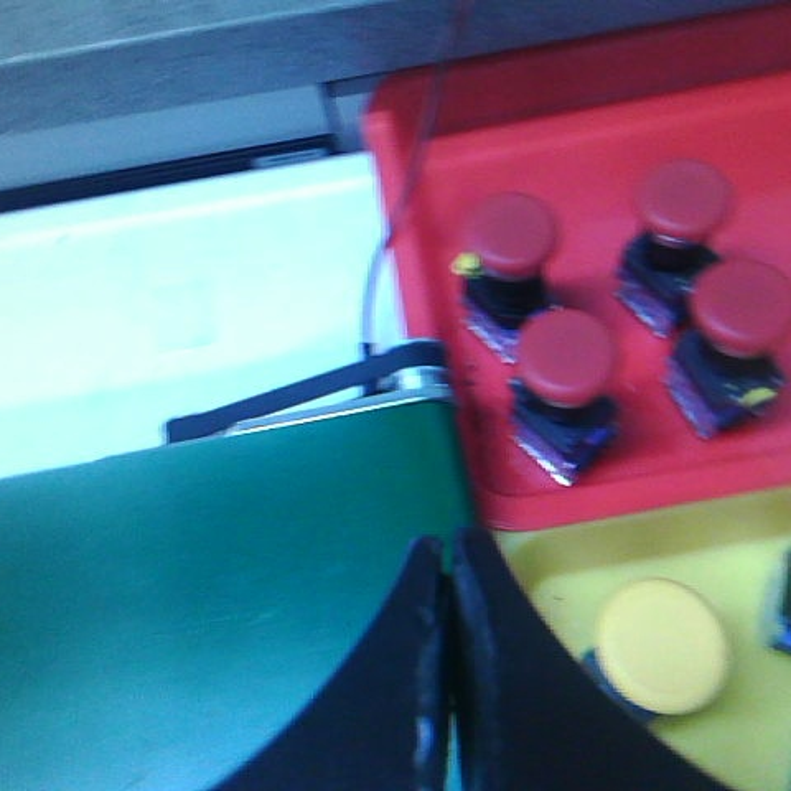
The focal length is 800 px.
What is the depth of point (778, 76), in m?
0.436
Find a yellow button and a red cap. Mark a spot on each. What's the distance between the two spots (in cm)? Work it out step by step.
Yellow button: pixel (663, 651), depth ~ 23.4 cm
Red cap: pixel (567, 353), depth ~ 28.3 cm
Offset across the image ~ 9.0 cm
Depth offset = 28.3 - 23.4 = 4.9 cm
Total distance = sqrt(offset across the image**2 + depth offset**2) = sqrt(9.0**2 + 4.9**2) = 10.2 cm
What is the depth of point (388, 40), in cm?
37.4
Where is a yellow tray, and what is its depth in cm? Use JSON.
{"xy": [720, 547], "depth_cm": 31.9}
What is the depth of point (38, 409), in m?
0.378
